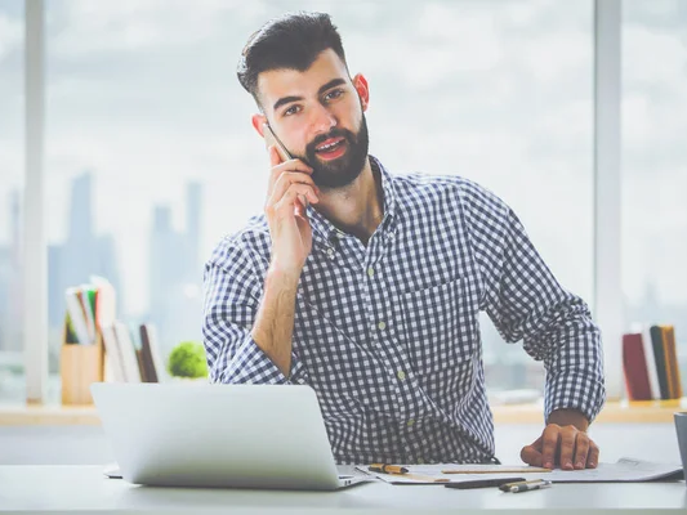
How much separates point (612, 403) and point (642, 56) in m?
1.29

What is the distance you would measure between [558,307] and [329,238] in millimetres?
508

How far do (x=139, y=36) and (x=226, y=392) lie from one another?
108 inches

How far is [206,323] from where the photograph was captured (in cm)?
209

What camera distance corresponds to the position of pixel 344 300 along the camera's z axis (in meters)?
2.17

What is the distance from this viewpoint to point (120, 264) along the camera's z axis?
3812mm

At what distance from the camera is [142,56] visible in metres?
3.85

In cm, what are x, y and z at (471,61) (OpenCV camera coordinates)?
(47, -72, 387)

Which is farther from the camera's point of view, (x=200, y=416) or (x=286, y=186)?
(x=286, y=186)

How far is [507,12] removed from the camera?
12.7 feet

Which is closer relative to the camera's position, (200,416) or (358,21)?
(200,416)

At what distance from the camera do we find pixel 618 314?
149 inches

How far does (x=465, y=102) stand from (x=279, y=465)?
2672 millimetres

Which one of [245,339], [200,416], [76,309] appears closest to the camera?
[200,416]

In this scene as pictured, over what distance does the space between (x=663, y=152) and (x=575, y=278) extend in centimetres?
58

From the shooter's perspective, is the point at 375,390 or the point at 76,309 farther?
the point at 76,309

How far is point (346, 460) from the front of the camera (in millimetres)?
2154

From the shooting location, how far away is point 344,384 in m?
2.17

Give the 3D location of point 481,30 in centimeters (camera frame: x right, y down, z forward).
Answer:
(51, -84, 387)

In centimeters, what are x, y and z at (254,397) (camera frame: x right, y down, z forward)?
(-11, 18, 134)

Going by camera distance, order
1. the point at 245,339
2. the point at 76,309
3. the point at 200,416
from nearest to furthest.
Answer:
the point at 200,416, the point at 245,339, the point at 76,309

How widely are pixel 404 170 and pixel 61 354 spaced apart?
1.36 meters

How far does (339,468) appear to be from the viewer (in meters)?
1.70
